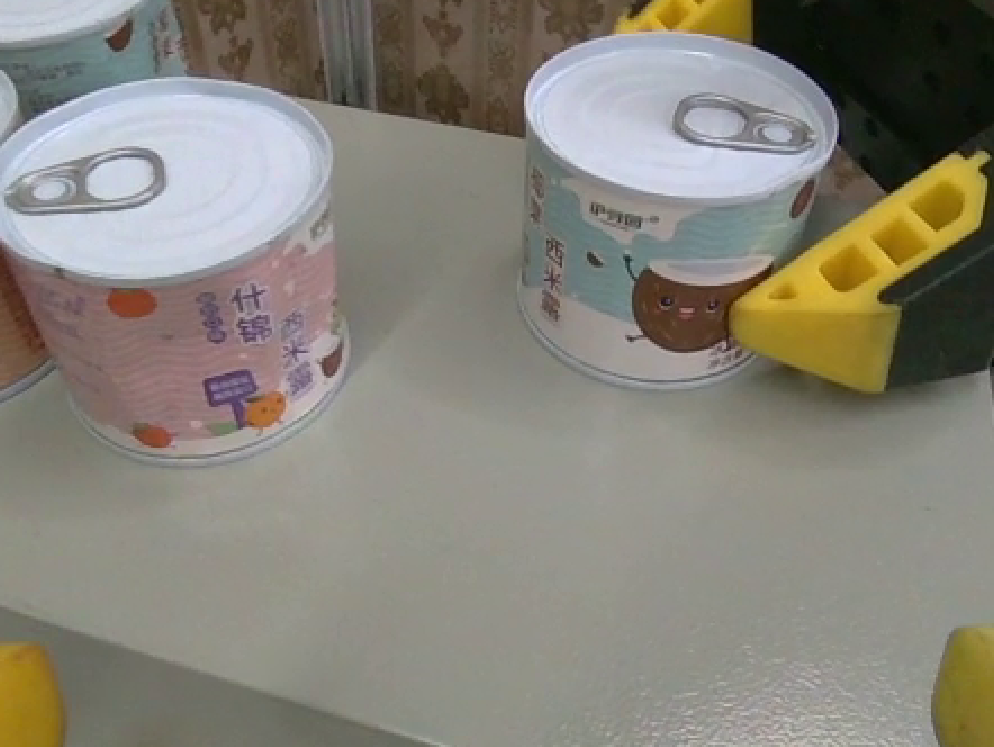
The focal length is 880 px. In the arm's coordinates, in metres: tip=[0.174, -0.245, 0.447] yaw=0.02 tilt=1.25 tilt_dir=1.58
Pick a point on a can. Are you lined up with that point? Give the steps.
Can: pixel (680, 149)
Where the gripper would land if lowered vertically: below the picture
Gap right in the picture ≈ 0.045 m
Gap up in the picture ≈ 0.134 m
Picture right, in the arm's axes = (cos(yaw), sin(yaw)) = (cos(0.02), sin(0.02)) = (1.000, 0.020)
Picture up, in the arm's axes = (-sin(yaw), cos(yaw)) = (-0.020, 1.000)
Move = gap right · picture right + gap up · picture up = 0.045 · (1.000, 0.020) + 0.134 · (-0.020, 1.000) = (0.042, 0.135) m
Target = tip + move = (0.174, -0.245) + (0.042, 0.135) = (0.216, -0.110) m
Distance to move = √(0.042² + 0.135²) = 0.141 m
Lined up (within 0.02 m)? 0.141 ≥ 0.02, so no
